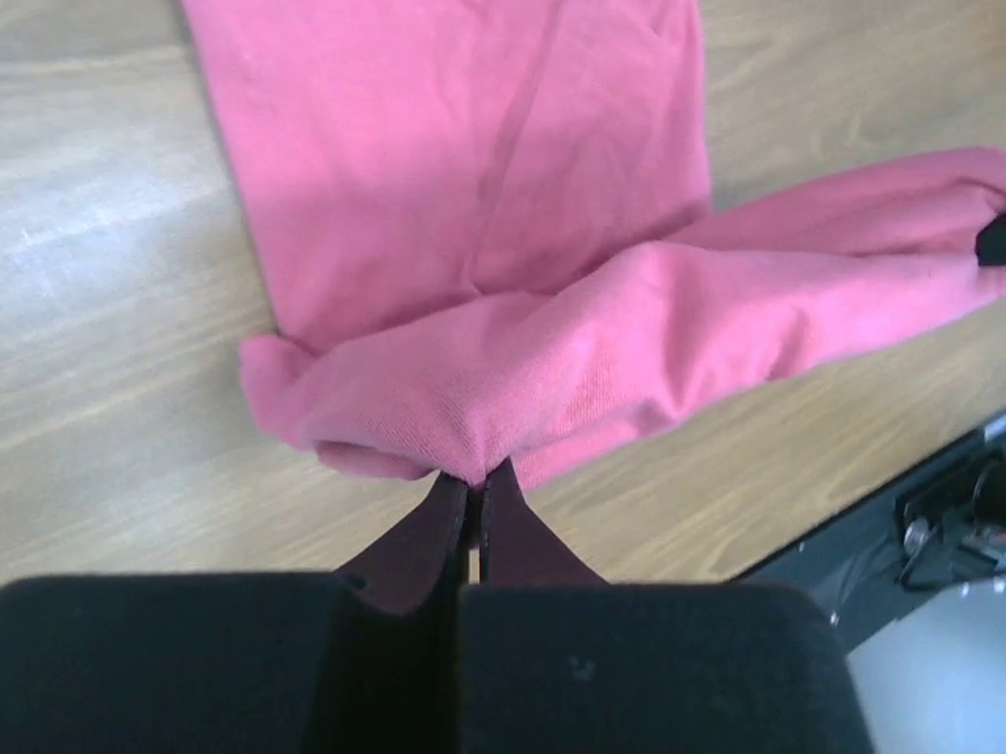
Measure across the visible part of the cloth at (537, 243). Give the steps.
True size ~ 26.7 cm
Endpoints: (257, 243), (973, 243)
Size in the image = 973 - 257 = 716 px
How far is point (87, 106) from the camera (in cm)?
22.8
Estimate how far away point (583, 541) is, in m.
0.367
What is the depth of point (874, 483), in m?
0.466
